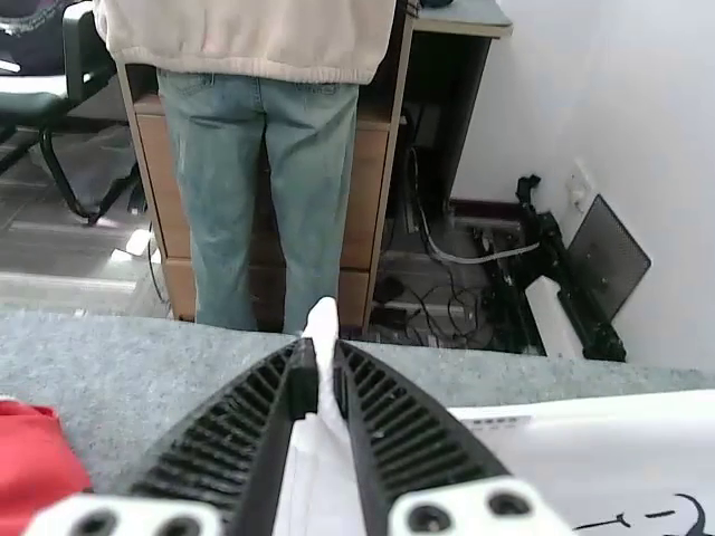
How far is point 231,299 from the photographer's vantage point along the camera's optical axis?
40.69 inches

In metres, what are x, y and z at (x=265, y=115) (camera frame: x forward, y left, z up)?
(0.841, 0.152, 0.259)

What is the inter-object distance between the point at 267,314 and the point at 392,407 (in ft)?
3.83

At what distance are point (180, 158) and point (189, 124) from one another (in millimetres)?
74

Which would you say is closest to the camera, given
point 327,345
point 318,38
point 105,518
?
point 105,518

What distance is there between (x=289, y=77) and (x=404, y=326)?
0.78 metres

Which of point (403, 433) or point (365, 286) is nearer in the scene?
point (403, 433)

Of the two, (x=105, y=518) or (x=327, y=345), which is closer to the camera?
(x=105, y=518)

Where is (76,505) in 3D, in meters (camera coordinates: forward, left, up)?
(0.072, 0.040, -0.033)

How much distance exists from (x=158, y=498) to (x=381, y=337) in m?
1.25

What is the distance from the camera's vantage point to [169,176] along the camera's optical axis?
104.2 cm

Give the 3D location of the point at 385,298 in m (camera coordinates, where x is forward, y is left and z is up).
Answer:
(1.440, -0.084, -0.078)

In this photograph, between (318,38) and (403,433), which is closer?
(403,433)

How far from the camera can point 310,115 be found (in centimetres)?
80.4

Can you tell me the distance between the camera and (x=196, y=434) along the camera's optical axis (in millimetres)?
94

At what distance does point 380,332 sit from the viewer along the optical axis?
1.33 meters

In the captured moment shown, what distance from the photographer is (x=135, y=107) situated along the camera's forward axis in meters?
0.95

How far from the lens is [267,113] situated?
824 mm

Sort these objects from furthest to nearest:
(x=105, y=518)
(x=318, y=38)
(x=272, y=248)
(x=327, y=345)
(x=272, y=248) > (x=318, y=38) > (x=327, y=345) > (x=105, y=518)

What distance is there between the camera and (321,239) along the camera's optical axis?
3.109 feet

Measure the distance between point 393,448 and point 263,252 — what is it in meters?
1.07

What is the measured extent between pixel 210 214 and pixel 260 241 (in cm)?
21.6

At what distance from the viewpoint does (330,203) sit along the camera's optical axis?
0.91 metres
